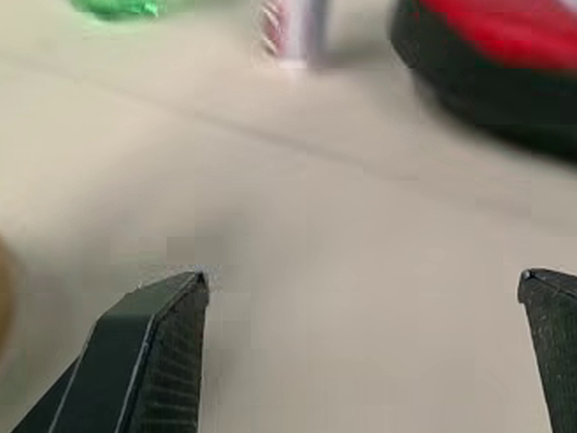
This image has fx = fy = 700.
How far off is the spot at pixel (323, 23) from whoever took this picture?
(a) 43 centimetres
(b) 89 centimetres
a
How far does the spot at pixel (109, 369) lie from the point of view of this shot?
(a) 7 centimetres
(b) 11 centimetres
a
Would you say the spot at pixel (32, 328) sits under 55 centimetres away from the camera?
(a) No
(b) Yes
b
